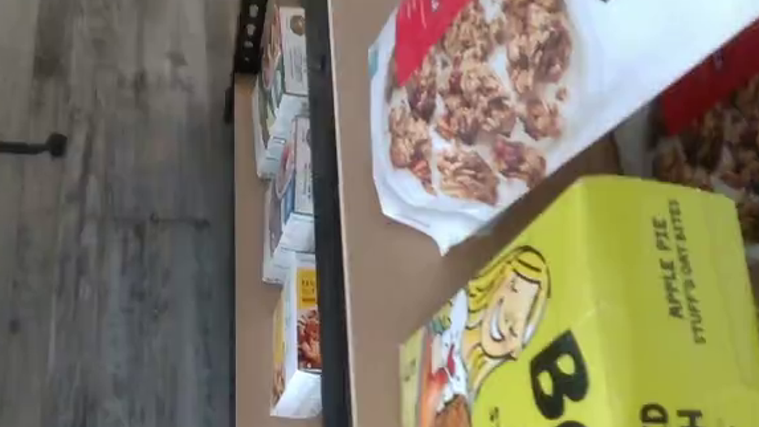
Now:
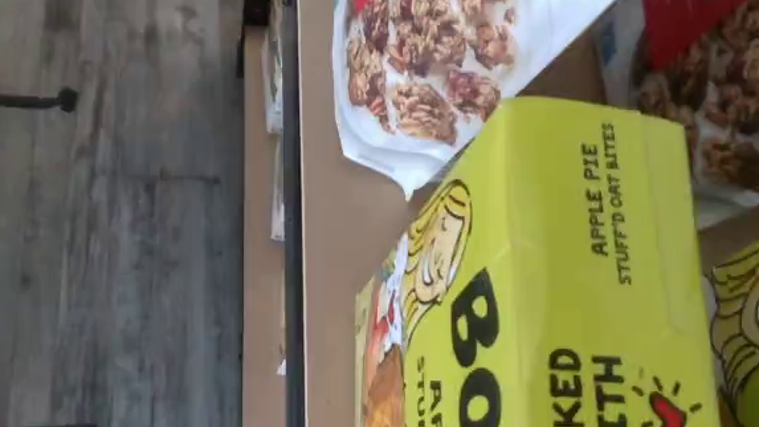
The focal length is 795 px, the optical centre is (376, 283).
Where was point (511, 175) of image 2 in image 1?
[593, 246]
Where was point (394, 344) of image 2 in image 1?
[456, 394]
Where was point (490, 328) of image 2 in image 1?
[579, 384]
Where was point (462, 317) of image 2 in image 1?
[545, 373]
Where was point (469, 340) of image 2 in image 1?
[554, 394]
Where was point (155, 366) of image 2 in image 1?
[146, 410]
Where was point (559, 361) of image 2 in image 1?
[649, 415]
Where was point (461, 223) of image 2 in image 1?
[537, 287]
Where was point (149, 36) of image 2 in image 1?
[138, 83]
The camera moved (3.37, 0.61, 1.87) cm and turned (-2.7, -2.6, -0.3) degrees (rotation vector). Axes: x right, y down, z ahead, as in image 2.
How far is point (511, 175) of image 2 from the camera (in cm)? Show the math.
Same point in image 1: (593, 246)
Lens distortion: small
Without the rotation = (593, 246) rotated by (2.7, 2.6, 0.3) degrees = (633, 209)
Disparity in x = 633 - 511 = 122 px
Pixels from centre = 633 - 376 = 257 px
Depth = (focal length × move right - pixels from centre × move ahead) / disparity = (795 × 3.37 - 257 × 1.87) / 122 = (2679.15 - 480.59) / 122 = 2198.56 / 122 = 18.0 cm
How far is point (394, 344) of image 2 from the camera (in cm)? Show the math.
Same point in image 1: (456, 394)
Lens distortion: small
Without the rotation = (456, 394) rotated by (2.7, 2.6, 0.3) degrees = (492, 357)
Disparity in x = 492 - 394 = 98 px
Pixels from centre = 492 - 376 = 116 px
Depth = (focal length × move right - pixels from centre × move ahead) / disparity = (795 × 3.37 - 116 × 1.87) / 98 = (2679.15 - 216.92) / 98 = 2462.23 / 98 = 25.1 cm
